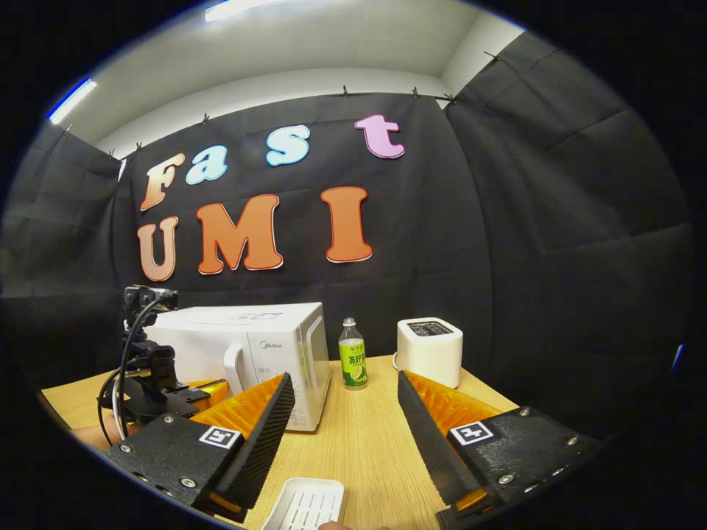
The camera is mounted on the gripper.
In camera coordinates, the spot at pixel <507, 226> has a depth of 27.4 inches.
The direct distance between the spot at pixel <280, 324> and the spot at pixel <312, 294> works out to 18.2 inches.
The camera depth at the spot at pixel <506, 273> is 27.8 inches.
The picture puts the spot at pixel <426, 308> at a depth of 31.0 inches.
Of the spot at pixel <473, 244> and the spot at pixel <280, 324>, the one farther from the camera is the spot at pixel <473, 244>.
